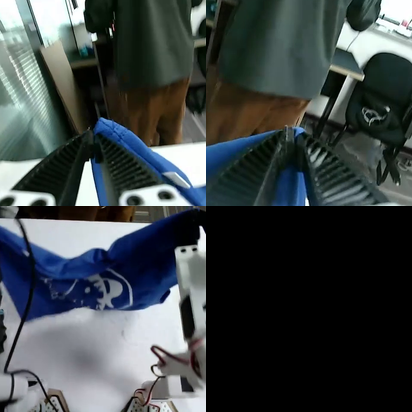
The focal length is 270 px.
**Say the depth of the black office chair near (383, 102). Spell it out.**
two hundred fourteen centimetres

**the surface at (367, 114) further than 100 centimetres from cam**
yep

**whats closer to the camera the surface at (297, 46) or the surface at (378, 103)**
the surface at (297, 46)

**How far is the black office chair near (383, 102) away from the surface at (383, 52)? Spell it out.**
forty-one centimetres

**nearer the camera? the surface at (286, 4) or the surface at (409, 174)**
the surface at (286, 4)

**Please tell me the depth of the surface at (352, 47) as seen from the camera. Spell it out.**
two hundred thirty-one centimetres

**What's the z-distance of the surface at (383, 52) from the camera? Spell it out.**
two hundred seventeen centimetres

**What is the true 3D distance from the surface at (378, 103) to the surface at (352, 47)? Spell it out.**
fifty-seven centimetres

